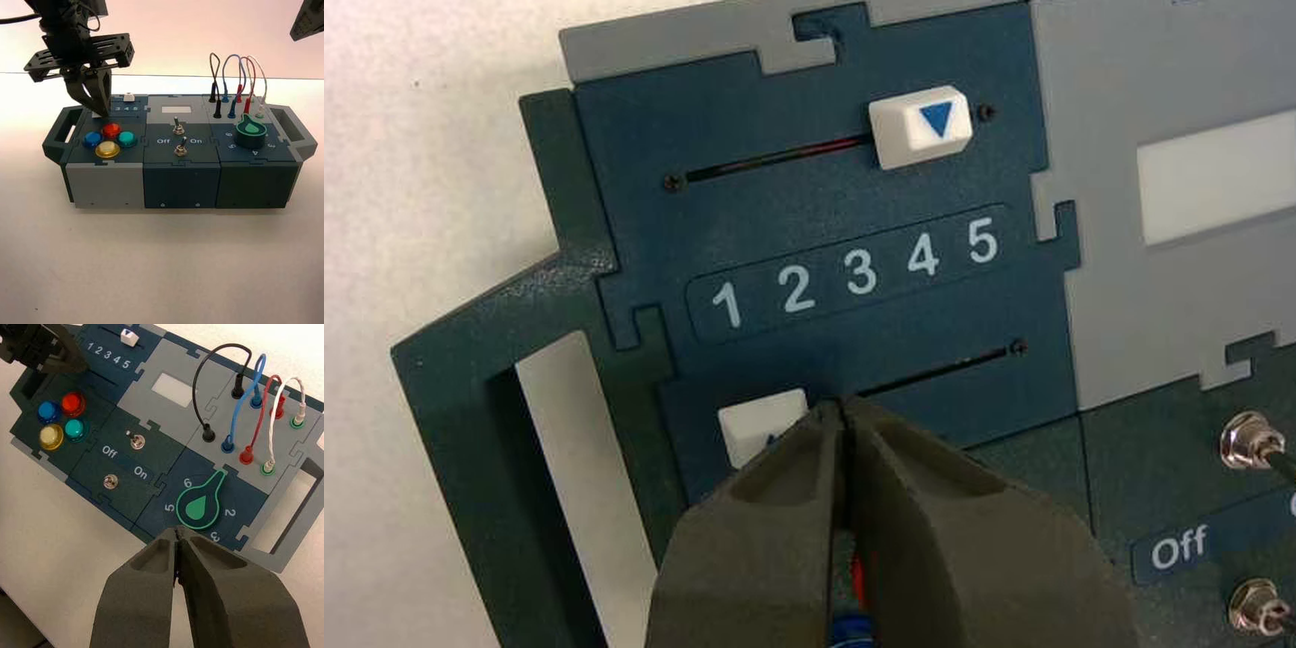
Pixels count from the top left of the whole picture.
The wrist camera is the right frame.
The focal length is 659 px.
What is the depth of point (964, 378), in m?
0.157
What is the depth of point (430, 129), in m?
0.197
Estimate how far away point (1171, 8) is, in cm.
15.2
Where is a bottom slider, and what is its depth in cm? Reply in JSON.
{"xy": [759, 427], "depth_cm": 14.1}
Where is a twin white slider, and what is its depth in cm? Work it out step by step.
Location: (920, 127)
Endpoints: (875, 137), (968, 116)
Size in pixels = sqrt((968 - 875)^2 + (137 - 116)^2) = 95 px
Actual size ≈ 1.9 cm
Depth = focal length * actual size / size in pixels = 659 * 1.9 / 95 = 13.2 cm
